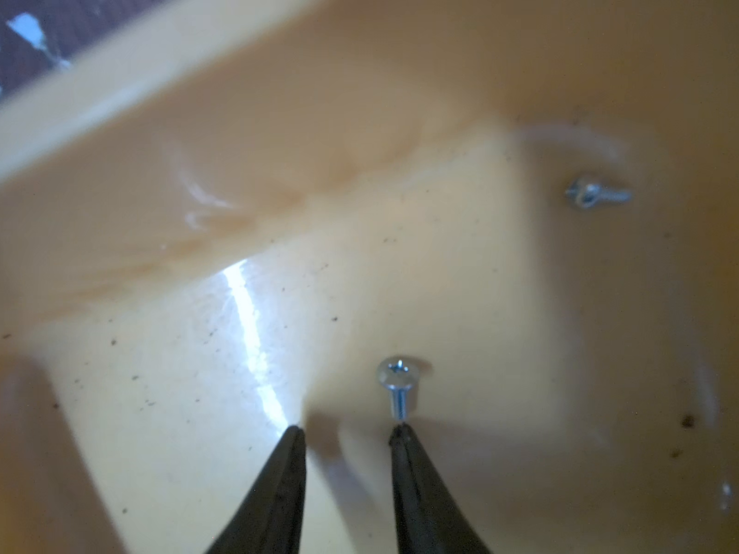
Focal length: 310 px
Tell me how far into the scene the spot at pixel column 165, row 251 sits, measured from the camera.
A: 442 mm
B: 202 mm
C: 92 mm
C
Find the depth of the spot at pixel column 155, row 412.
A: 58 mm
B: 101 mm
B
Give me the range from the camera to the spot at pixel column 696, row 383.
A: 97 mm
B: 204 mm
A
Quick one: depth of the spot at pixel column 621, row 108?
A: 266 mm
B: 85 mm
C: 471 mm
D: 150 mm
B
